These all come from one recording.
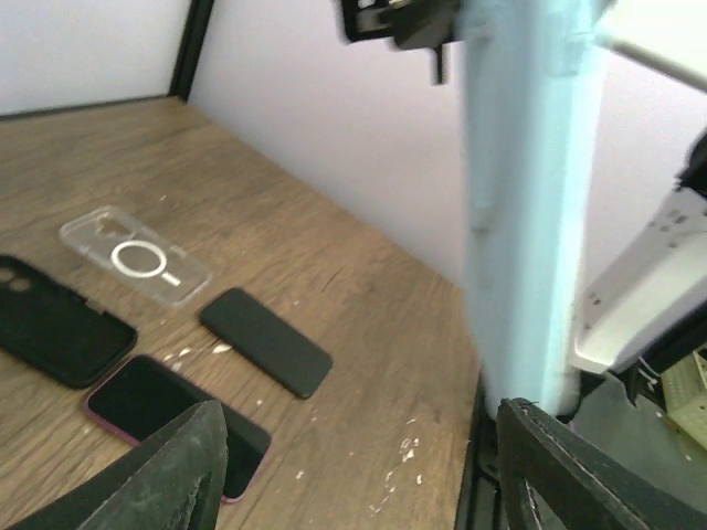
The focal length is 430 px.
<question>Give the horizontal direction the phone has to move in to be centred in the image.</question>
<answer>right</answer>
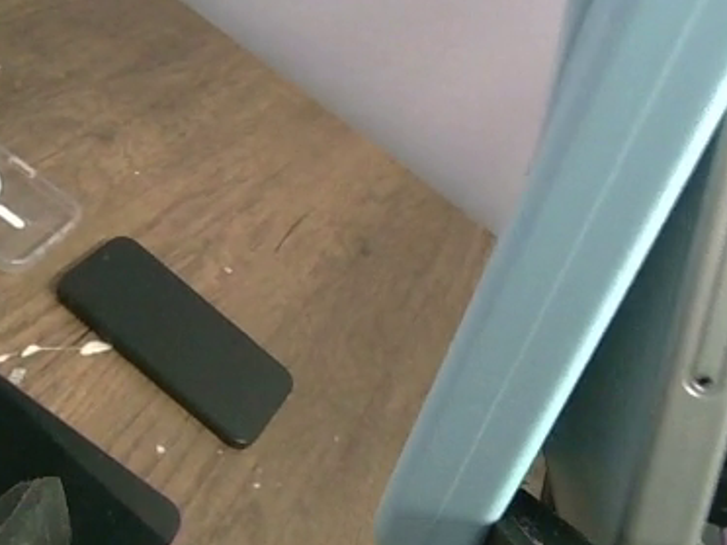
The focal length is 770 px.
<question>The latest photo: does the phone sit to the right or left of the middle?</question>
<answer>left</answer>
